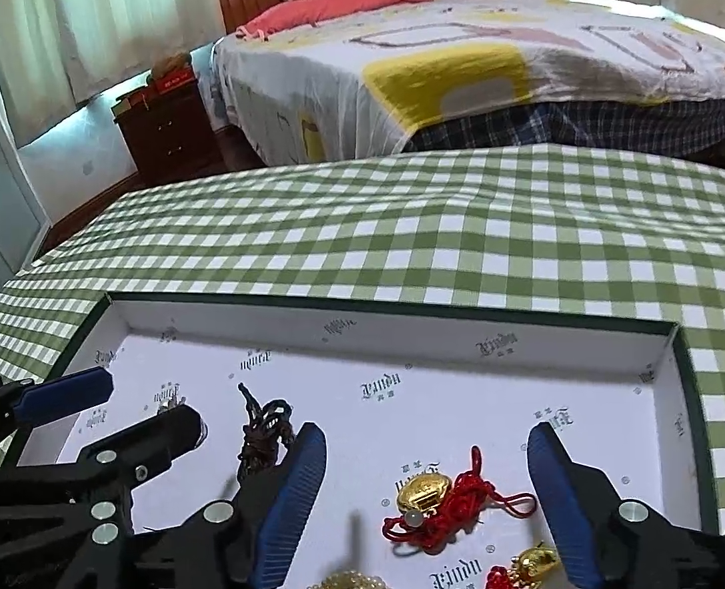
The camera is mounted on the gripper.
- nearer item, the spot at (352, 257) vs the spot at (659, 435): the spot at (659, 435)
- the spot at (210, 245) distance from viewpoint: 32.6 cm
- the spot at (407, 550) vs the spot at (575, 208) farther: the spot at (575, 208)
- estimated depth of the spot at (322, 449): 11.3 cm
- the spot at (295, 191) depth value: 37.0 cm
- d(the spot at (352, 257), the spot at (322, 449)): 16.2 cm
